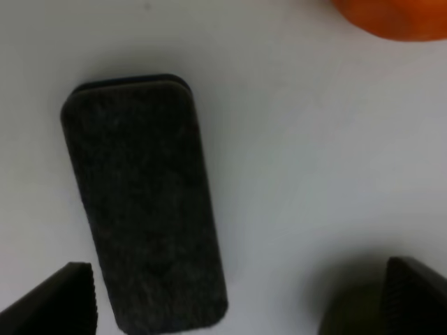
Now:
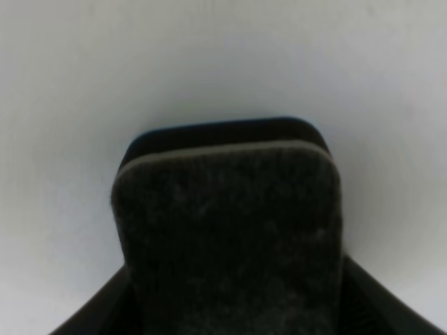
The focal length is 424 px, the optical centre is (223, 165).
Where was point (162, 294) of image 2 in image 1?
[109, 171]
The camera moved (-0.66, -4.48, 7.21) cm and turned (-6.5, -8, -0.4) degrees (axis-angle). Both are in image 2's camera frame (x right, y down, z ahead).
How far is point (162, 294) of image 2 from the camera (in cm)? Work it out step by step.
Match in image 1: (109, 171)
Lens distortion: small
With the camera's turn undone = (109, 171) rotated by (6.5, 8, 0.4) degrees = (170, 123)
Shift in y = 123 - 294 = -171 px
Pixels from centre = 123 - 165 = -42 px
Depth = (focal length × move down - pixels from centre × move ahead) / shift = (424 × (-4.48) - (-42) × 7.21) / (-171) = (-1899.52 - (-302.82)) / (-171) = -1596.7 / (-171) = 9.3 cm
